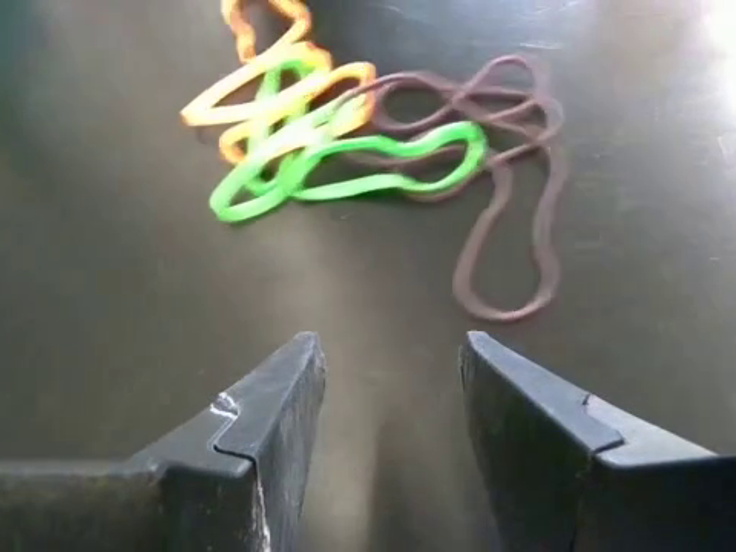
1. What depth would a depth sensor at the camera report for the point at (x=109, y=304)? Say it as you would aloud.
One hundred ninety-five millimetres.
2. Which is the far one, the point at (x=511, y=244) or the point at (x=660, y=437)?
The point at (x=511, y=244).
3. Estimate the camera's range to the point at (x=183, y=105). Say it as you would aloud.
Two hundred fifty-one millimetres.
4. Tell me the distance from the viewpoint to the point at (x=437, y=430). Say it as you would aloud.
One hundred fifty-two millimetres.
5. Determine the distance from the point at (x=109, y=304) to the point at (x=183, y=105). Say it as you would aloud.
One hundred thirteen millimetres.
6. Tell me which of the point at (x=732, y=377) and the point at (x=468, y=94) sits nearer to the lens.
The point at (x=732, y=377).
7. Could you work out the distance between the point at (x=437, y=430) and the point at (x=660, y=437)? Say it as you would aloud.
Ninety-two millimetres.
